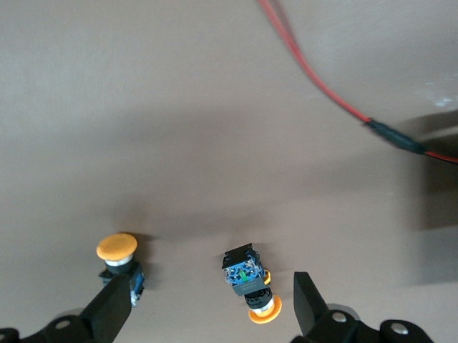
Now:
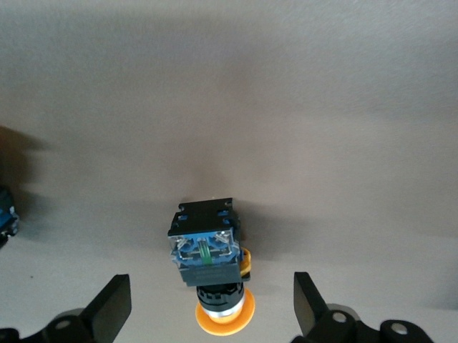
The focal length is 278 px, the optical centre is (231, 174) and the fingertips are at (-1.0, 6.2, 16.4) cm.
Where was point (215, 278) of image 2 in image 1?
[252, 287]
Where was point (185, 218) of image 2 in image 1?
[229, 258]
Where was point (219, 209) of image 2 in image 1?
[245, 250]
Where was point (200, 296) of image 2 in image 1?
[247, 301]
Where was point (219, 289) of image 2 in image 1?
[256, 294]
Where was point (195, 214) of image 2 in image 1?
[234, 255]
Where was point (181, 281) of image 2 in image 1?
[235, 294]
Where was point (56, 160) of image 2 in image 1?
[161, 243]
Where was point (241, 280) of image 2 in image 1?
[266, 286]
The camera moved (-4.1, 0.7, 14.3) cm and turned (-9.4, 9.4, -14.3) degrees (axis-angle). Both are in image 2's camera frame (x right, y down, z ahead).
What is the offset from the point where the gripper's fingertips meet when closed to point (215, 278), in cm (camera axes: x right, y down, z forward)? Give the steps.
Same point in image 1: (252, 287)
Lens distortion: small
Corrected for the turn = (252, 287) rotated by (9.4, -9.4, 14.3) degrees = (185, 234)
Disparity in y = 234 − 278 = -44 px
Pixels from centre = 234 − 174 = 60 px
Depth = (focal length × move down − pixels from centre × move ahead) ÷ disparity = (278 × 0.7 − 60 × 14.3) ÷ (-44) = (194.6 − 858) ÷ (-44) = -663.4 ÷ (-44) = 15.1 cm
Right of the camera = (x − centre x) × depth ÷ focal length = (215 − 231) × 15.1 ÷ 278 = -0.9 cm
Down from the camera = (y − centre y) × depth ÷ focal length = (278 − 174) × 15.1 ÷ 278 = 5.6 cm
From the fingertips = (right, down, depth) − fingertips = (-0.9, 5.6, 15.1) − (-1.0, 6.2, 16.4) = (0.1, -0.6, -1.3) cm
If I closed now, would that point be between the fingertips? yes
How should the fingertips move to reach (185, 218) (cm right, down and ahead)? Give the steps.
Same point in image 1: (229, 258)
Lens distortion: small
Corrected for the turn = (229, 258) rotated by (9.4, -9.4, 14.3) degrees = (169, 203)
Disparity in x = 169 − 185 = -16 px
Pixels from centre = 169 − 231 = -62 px
Depth = (focal length × move right − pixels from centre × move ahead) ÷ disparity = (278 × (-4.1) − (-62) × 14.3) ÷ (-16) = (-1139.8 − (-886.6)) ÷ (-16) = -253.2 ÷ (-16) = 15.8 cm
Right of the camera = (x − centre x) × depth ÷ focal length = (185 − 231) × 15.8 ÷ 278 = -2.6 cm
Down from the camera = (y − centre y) × depth ÷ focal length = (218 − 174) × 15.8 ÷ 278 = 2.5 cm
From the fingertips = (right, down, depth) − fingertips = (-2.6, 2.5, 15.8) − (-1.0, 6.2, 16.4) = (-1.6, -3.7, -0.6) cm
If I closed now, would that point be between the fingertips? no
